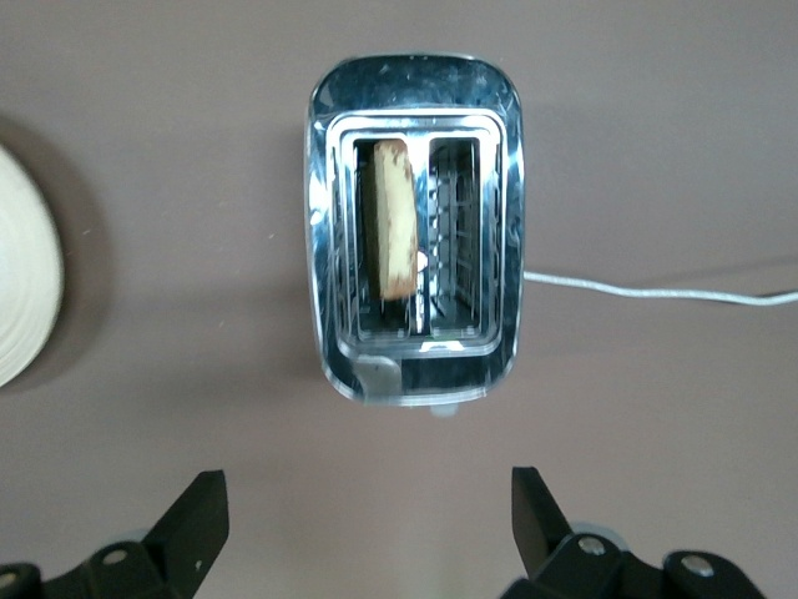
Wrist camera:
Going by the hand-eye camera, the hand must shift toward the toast up.
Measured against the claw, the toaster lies right.
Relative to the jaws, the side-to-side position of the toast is 8 mm right.
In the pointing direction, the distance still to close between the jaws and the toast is 142 mm.
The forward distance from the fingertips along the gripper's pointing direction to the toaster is 144 mm.
